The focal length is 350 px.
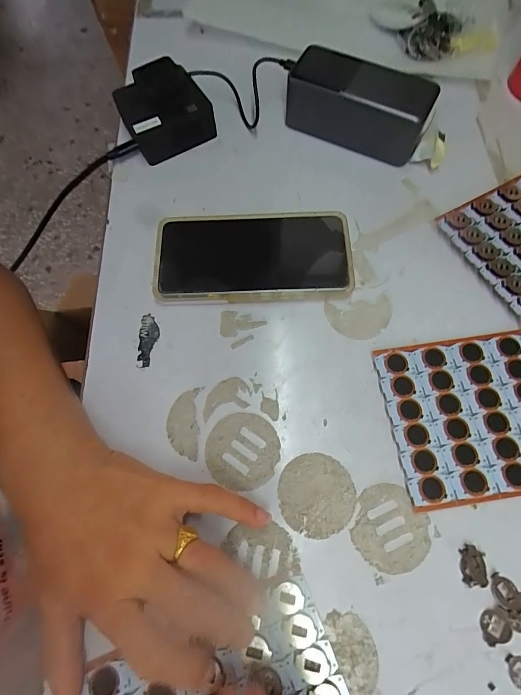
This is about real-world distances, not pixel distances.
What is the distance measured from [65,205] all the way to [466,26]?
1353 millimetres

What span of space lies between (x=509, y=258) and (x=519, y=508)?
0.20 meters

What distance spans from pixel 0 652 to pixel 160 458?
0.436 feet

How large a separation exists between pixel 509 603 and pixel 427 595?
1.98 inches

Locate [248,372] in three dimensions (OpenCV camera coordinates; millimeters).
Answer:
(-9, 20, 279)

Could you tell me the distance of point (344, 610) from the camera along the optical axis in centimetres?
22.6

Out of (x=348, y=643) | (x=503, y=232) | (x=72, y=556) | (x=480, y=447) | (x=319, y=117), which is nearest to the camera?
(x=72, y=556)

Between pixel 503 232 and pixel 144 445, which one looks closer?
pixel 144 445

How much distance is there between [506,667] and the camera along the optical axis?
0.704 feet

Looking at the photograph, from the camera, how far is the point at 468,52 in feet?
1.25

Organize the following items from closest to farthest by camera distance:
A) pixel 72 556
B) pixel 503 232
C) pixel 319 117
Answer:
pixel 72 556 → pixel 503 232 → pixel 319 117

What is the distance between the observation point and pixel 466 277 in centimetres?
30.3

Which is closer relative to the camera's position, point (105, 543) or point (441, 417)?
point (105, 543)

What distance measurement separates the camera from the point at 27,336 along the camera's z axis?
0.924ft

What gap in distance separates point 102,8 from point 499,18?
21.36 inches

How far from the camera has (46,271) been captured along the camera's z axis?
1224 millimetres

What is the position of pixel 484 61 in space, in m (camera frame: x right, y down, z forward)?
(0.242, -0.309, 0.382)

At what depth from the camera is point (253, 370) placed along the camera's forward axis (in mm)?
279

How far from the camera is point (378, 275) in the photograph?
309 millimetres

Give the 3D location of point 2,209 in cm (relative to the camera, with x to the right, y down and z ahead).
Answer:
(-96.8, -51.6, 132.5)

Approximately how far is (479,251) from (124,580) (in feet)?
1.15

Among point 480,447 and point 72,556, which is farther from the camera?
point 480,447

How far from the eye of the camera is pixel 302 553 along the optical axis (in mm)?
238
